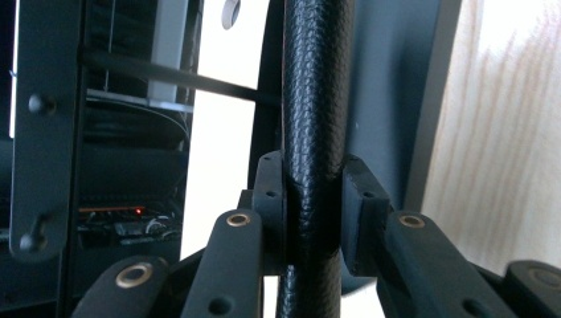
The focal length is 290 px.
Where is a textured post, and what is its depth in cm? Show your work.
Pixel: (318, 23)
Edge pixels: (284, 157), (342, 159)
Size in pixels = √((342 - 284)² + (159 - 157)²) = 58 px
Physical size ≈ 1.9 cm
Depth = focal length · physical size / size in pixels = 290 · 1.9 / 58 = 9.5 cm
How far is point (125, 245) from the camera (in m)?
1.446
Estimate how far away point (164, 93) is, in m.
1.352
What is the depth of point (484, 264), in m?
0.160
